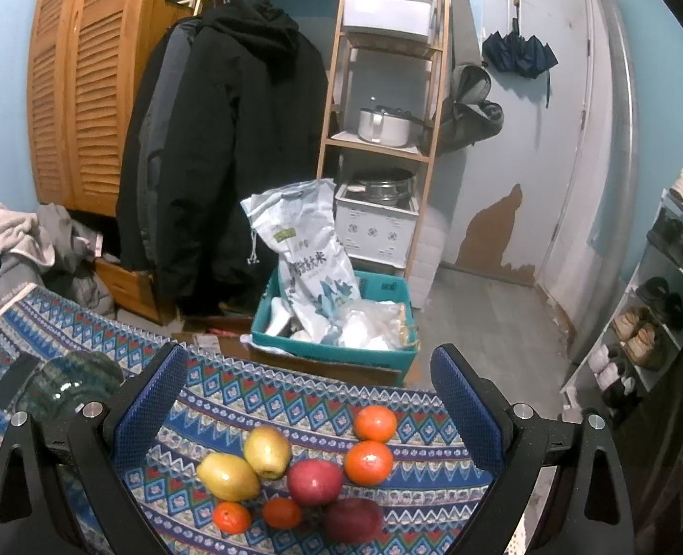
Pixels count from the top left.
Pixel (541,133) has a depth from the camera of one hundred twenty-two centimetres.
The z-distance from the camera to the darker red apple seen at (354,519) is twenty-seven centimetres.
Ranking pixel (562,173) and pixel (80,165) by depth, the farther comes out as pixel (562,173).
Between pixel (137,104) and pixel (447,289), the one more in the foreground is pixel (137,104).
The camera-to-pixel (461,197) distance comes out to one hundred forty-nine centimetres.
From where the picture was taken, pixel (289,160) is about seventy-one centimetres away.
